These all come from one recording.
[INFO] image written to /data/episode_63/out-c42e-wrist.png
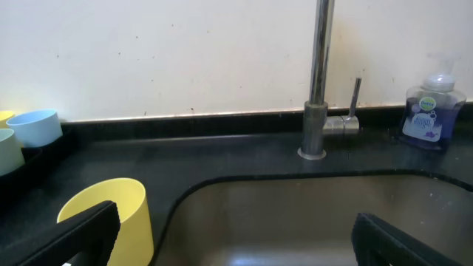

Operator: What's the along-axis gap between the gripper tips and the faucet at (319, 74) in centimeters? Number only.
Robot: 28.9
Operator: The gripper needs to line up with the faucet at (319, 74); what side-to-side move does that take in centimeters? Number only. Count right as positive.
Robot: 10.4
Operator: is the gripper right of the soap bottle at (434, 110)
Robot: No.
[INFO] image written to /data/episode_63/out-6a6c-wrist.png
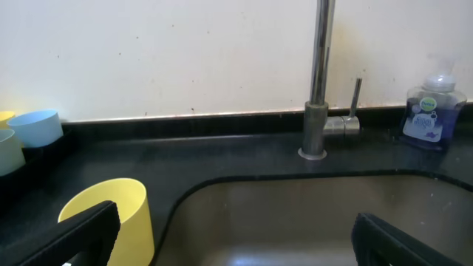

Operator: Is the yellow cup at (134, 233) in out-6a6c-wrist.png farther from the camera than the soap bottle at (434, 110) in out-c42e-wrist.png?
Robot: No.
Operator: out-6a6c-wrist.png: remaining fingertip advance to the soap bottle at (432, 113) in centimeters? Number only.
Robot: 26.5
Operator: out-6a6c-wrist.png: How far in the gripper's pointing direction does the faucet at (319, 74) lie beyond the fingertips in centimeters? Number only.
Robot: 29.0
